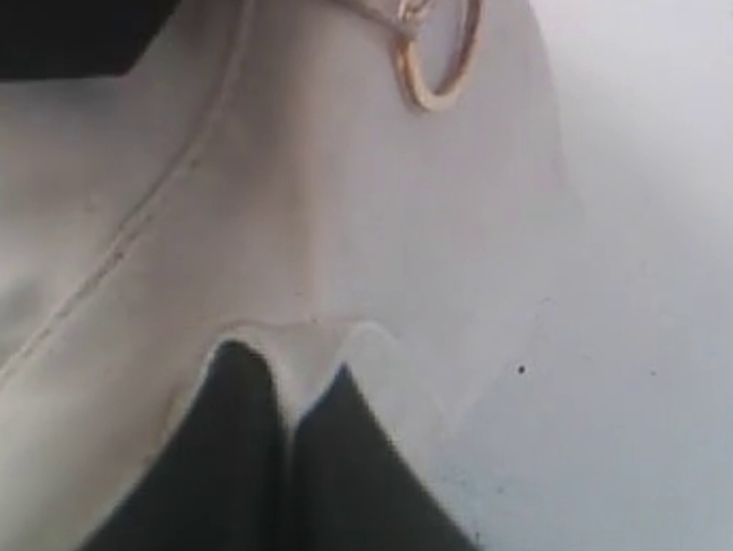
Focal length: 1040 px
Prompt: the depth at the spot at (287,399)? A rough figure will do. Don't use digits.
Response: Ten centimetres.

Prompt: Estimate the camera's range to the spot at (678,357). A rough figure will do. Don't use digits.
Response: Thirty-three centimetres.

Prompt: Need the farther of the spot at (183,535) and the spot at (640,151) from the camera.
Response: The spot at (640,151).

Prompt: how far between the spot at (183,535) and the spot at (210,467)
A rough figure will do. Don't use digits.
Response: One centimetre.

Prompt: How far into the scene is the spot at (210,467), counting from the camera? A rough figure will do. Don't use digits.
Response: Nine centimetres.

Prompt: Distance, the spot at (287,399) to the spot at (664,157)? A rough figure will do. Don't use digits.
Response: Twenty-seven centimetres.

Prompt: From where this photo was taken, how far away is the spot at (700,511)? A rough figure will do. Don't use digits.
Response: Thirty-two centimetres.

